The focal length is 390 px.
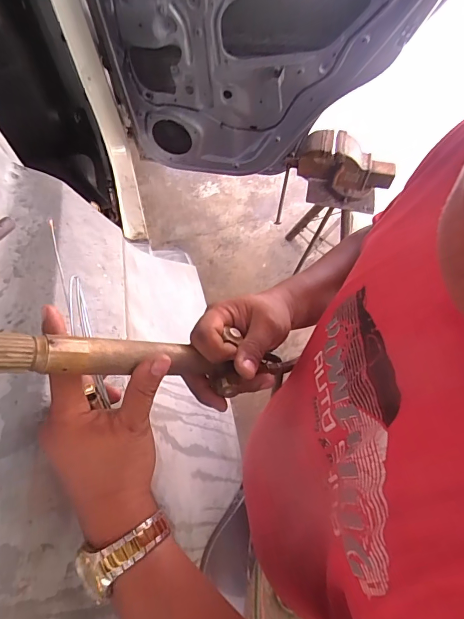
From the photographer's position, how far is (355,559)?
242 mm

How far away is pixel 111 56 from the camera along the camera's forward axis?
49.86 inches

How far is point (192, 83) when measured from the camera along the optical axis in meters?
1.20

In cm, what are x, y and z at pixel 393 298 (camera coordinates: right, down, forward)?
(11.7, -0.8, 28.1)

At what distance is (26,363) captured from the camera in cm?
25.9

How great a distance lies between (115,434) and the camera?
0.30m

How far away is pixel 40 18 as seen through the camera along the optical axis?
1.11 metres

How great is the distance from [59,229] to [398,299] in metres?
0.39

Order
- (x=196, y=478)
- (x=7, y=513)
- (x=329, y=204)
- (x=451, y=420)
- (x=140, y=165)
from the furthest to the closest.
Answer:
1. (x=140, y=165)
2. (x=329, y=204)
3. (x=196, y=478)
4. (x=7, y=513)
5. (x=451, y=420)

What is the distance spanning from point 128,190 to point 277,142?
24.00 inches

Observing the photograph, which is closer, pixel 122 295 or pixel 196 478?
pixel 122 295

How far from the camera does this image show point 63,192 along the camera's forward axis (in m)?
0.50

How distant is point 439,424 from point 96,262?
425 millimetres

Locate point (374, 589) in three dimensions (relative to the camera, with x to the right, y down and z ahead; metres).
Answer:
(0.083, 0.162, 0.224)

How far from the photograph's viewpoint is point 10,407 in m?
0.35

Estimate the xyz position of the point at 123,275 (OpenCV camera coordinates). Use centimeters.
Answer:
(-14.9, -4.6, 53.1)

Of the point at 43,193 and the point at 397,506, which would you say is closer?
the point at 397,506

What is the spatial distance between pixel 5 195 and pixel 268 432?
413mm

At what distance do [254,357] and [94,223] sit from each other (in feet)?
1.04

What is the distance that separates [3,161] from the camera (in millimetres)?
483

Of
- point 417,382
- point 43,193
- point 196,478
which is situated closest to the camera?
point 417,382

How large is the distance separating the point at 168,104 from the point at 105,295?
1.03m

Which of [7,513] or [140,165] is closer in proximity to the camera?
[7,513]
